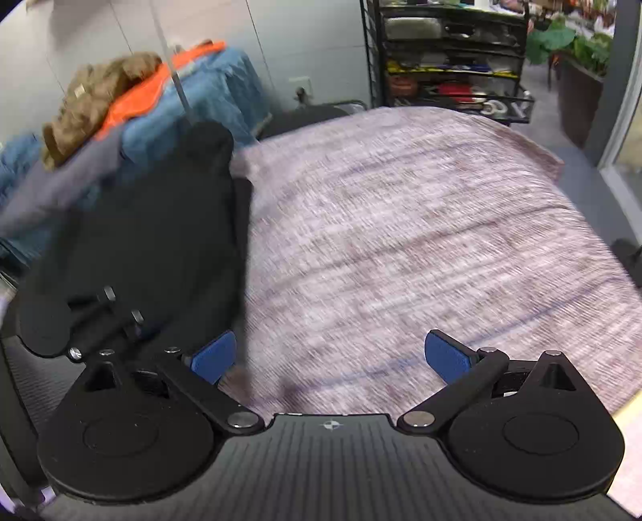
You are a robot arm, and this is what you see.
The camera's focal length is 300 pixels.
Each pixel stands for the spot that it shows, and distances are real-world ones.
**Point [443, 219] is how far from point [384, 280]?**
57 millimeters

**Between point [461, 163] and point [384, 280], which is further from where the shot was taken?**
point [461, 163]

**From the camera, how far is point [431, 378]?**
134 millimeters

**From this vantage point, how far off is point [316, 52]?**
1012 millimeters

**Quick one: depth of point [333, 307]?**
164 millimeters

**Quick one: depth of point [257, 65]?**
1061 millimeters

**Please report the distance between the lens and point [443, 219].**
179 millimeters

